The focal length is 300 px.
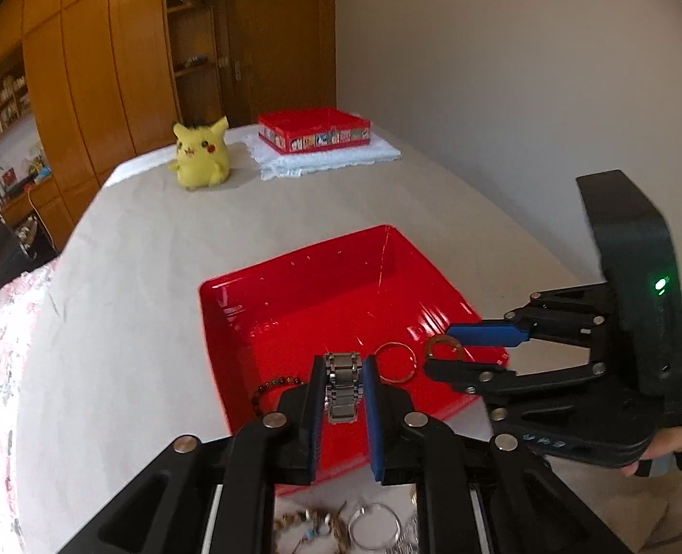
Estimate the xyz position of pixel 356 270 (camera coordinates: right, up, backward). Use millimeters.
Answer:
(21, 9, -393)

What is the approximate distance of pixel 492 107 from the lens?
0.97m

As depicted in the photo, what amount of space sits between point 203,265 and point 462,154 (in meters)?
1.30

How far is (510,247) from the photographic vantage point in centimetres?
45.4

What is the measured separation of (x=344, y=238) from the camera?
357mm

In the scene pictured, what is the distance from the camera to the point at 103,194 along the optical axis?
65.3 cm

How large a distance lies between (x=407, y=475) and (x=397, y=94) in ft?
6.37

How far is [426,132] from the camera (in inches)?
57.41

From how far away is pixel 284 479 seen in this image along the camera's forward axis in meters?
0.06

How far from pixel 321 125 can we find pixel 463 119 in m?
0.88

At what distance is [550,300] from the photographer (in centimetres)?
16.1

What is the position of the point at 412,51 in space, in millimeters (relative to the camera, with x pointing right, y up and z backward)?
(392, 1264, -1257)

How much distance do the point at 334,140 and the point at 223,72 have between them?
1.98 metres

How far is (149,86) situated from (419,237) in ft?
6.41

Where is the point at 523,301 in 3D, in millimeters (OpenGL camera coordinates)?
(262, -34, -367)

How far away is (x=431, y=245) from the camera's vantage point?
44.8 cm

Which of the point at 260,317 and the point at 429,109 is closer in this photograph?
the point at 260,317

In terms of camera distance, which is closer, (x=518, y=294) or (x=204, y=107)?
(x=518, y=294)

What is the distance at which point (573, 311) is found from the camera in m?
0.15

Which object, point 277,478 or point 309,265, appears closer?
point 277,478

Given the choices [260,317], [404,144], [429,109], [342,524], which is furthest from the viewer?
[429,109]

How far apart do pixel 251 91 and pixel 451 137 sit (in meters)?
1.77

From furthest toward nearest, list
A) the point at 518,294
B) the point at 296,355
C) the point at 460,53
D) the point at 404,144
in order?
the point at 460,53 → the point at 404,144 → the point at 518,294 → the point at 296,355
